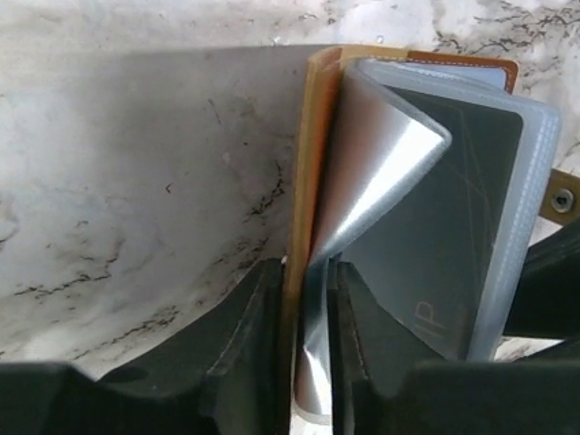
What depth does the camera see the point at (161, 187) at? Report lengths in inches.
Maybe 5.9 inches.
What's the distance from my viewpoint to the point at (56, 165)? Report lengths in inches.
Somewhere near 5.3 inches.
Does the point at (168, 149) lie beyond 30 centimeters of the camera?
No
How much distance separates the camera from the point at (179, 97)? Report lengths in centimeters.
It's about 14.4 centimeters away.
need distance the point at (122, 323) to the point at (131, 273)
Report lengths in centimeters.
roughly 1.6 centimeters
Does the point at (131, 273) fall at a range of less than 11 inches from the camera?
Yes
